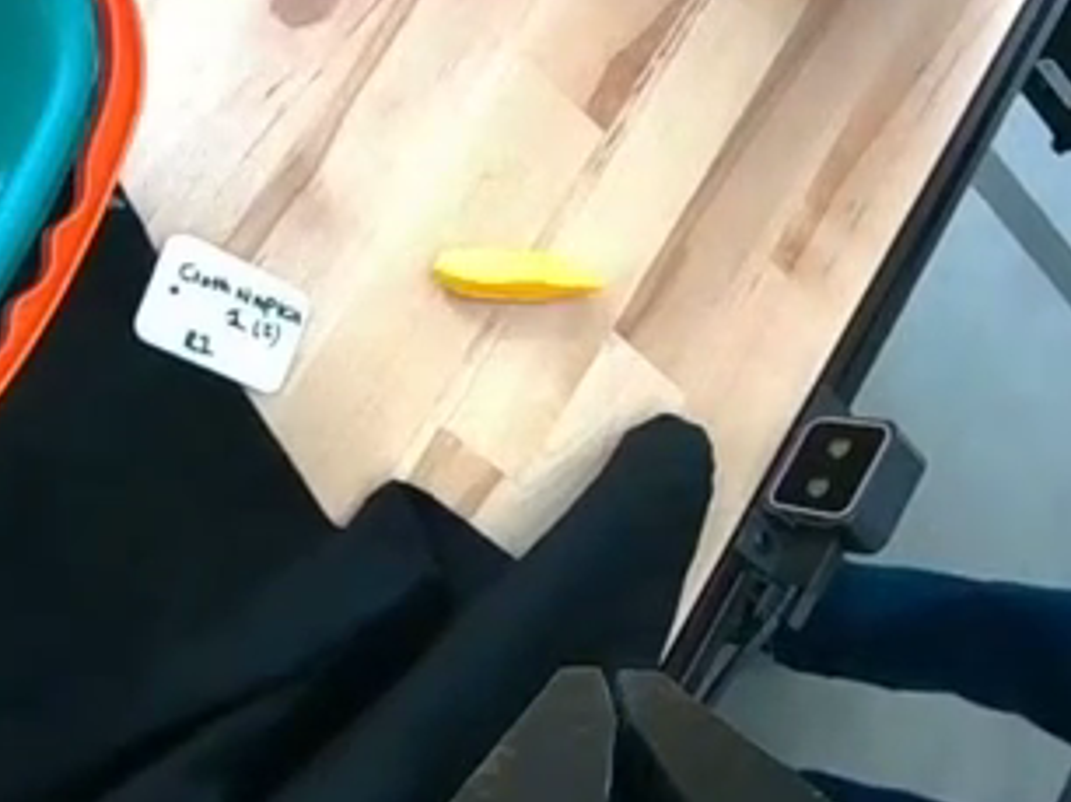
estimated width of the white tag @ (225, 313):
0.049 m
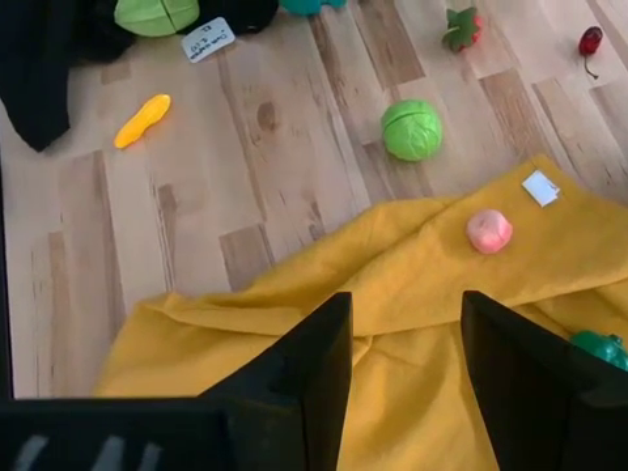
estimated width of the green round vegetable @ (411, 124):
0.048 m
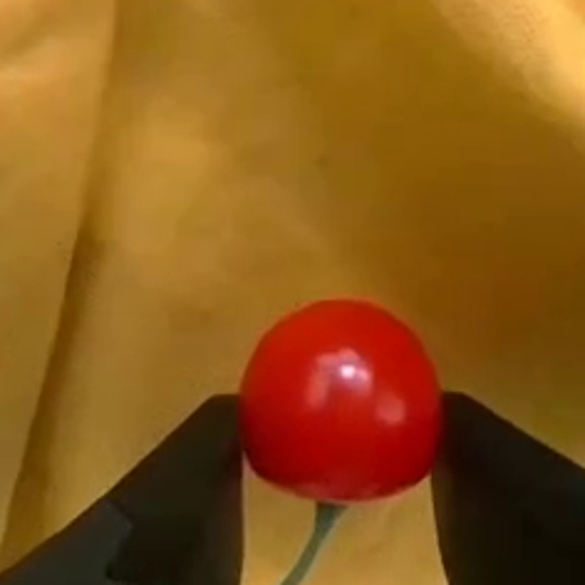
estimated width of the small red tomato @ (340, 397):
0.024 m
